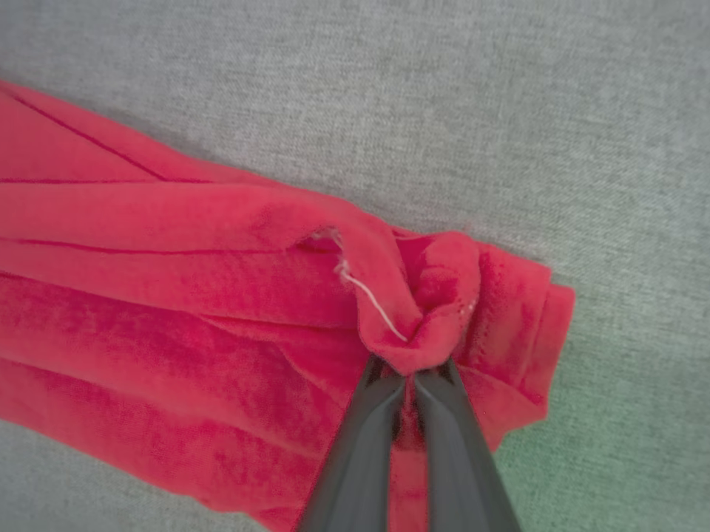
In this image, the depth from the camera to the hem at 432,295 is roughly 9.4 centimetres.
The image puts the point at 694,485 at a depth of 8.8 centimetres.
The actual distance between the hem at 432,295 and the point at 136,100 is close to 11.9 centimetres.
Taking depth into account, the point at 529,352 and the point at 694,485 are 6.1 centimetres apart.
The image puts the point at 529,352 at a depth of 9.4 centimetres.
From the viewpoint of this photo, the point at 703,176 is 8.8 centimetres away.
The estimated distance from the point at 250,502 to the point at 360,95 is 13.1 centimetres.
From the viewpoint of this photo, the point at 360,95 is 11.2 centimetres away.
